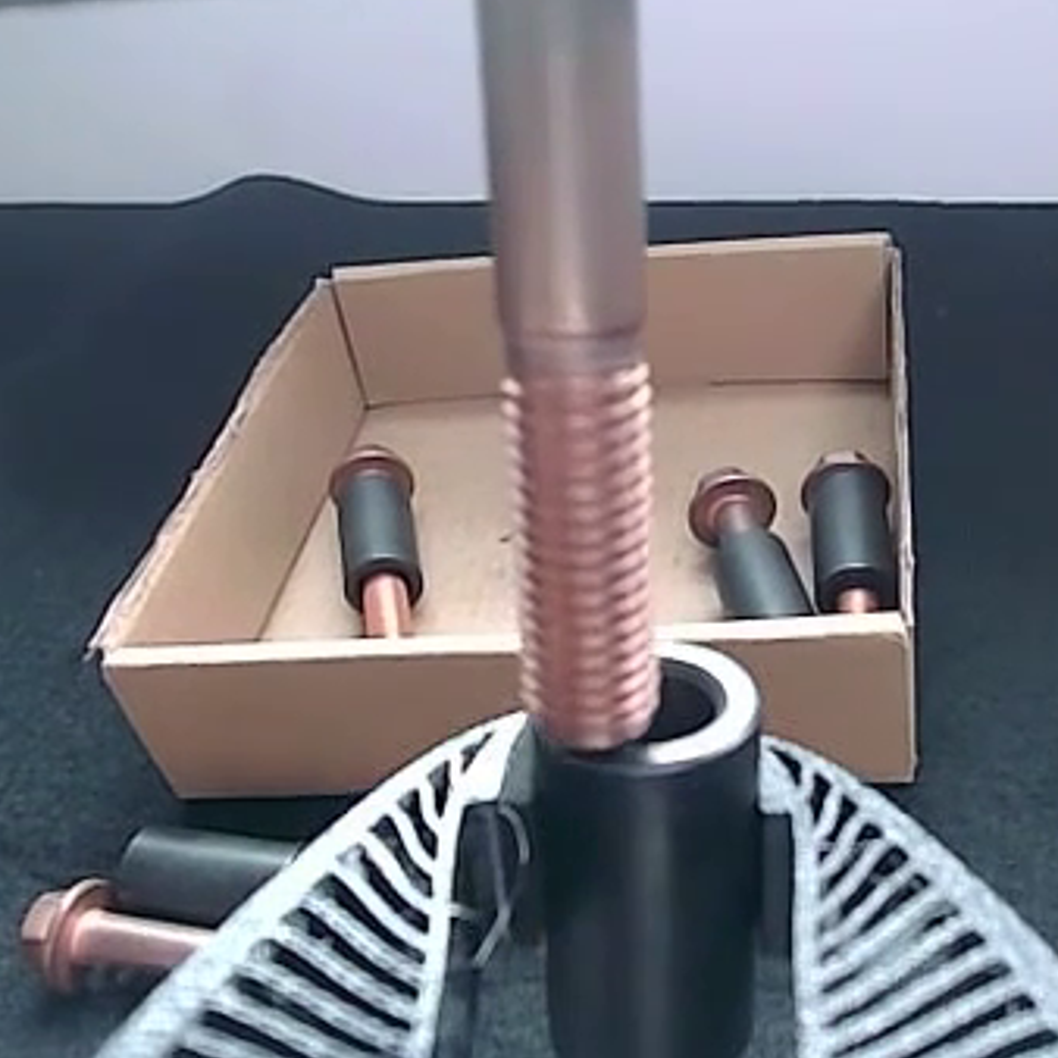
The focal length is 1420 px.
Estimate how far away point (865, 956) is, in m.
0.101
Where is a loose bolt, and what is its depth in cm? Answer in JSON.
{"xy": [89, 928], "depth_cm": 26.4}
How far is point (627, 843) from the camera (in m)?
0.112
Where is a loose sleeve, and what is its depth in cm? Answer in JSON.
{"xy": [201, 871], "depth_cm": 26.4}
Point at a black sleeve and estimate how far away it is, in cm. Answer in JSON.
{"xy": [646, 909], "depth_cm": 11.6}
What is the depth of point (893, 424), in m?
0.342
